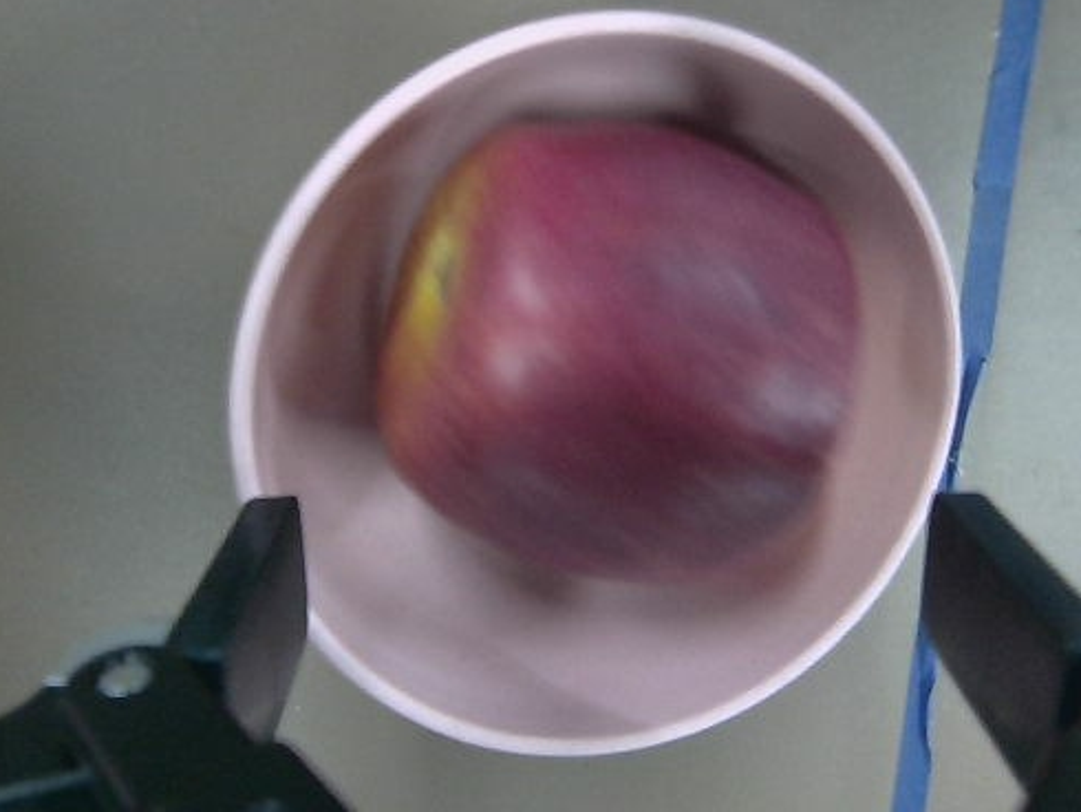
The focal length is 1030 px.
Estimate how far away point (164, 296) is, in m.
0.20
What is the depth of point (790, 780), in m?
0.25
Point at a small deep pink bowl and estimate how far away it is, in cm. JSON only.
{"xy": [497, 656], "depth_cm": 18.0}
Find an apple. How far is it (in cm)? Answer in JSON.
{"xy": [614, 376], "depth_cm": 14.9}
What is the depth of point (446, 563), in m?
0.19
